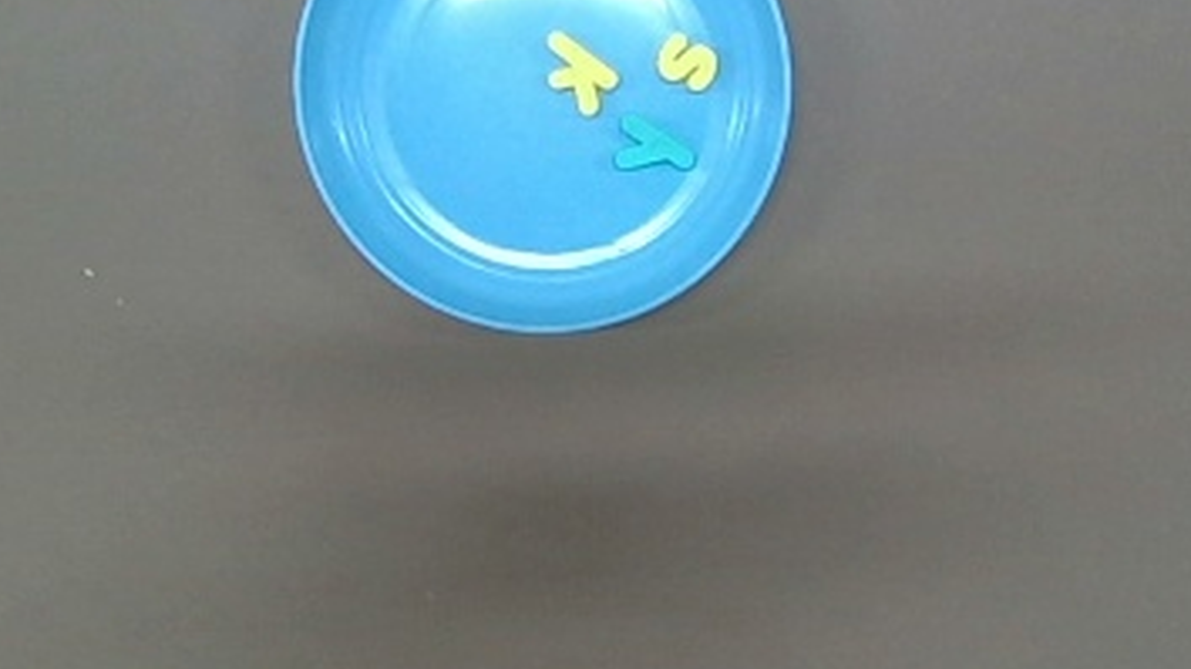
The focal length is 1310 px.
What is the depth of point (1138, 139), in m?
0.548
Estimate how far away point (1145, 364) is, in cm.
56.3
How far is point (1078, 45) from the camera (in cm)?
54.2
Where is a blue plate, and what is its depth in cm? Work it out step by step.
Location: (546, 95)
Edge pixels: (297, 84), (788, 84)
Span in pixels = 788 − 297 = 491 px
Real span ≈ 19.5 cm
Distance = focal length × real span ÷ span in pixels = 1310 × 19.5 ÷ 491 = 52.0 cm
